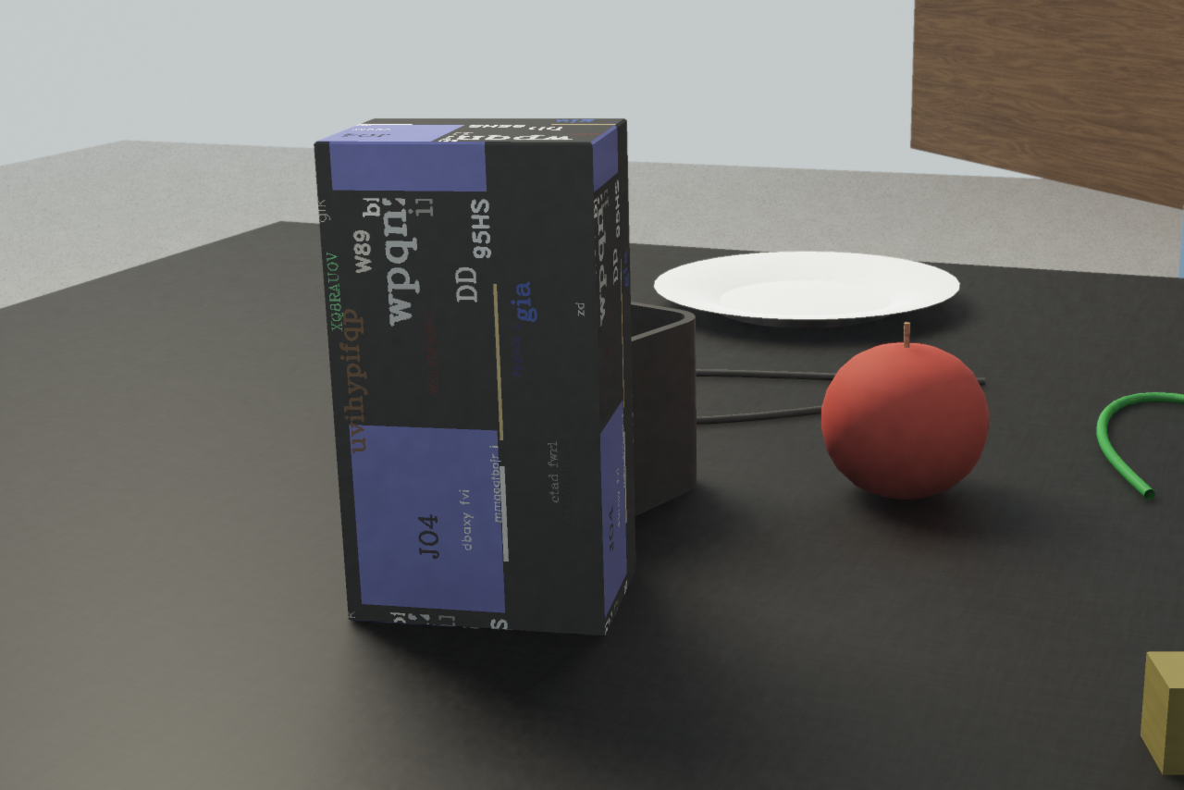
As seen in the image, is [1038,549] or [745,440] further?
[745,440]

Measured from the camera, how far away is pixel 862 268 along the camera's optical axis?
1074mm

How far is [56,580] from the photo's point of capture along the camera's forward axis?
0.64 m

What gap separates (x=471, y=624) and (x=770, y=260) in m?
0.56

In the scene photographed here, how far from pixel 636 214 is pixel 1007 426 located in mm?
4138

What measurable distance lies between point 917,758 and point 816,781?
0.03 metres

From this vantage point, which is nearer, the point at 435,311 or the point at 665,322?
the point at 435,311

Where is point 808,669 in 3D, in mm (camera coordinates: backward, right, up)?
(-546, 71, -90)

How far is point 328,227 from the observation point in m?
0.55

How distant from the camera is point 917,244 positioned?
436.4 cm

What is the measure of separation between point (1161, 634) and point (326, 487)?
35.1 centimetres

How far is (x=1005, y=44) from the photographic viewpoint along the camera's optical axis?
17.699ft

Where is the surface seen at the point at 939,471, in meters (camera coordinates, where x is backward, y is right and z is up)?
(-0.669, 0.139, -0.031)

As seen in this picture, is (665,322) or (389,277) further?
(665,322)

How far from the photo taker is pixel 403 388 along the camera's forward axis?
56.2 cm

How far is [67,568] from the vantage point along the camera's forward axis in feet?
2.12

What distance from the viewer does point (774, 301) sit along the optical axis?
102.3 centimetres
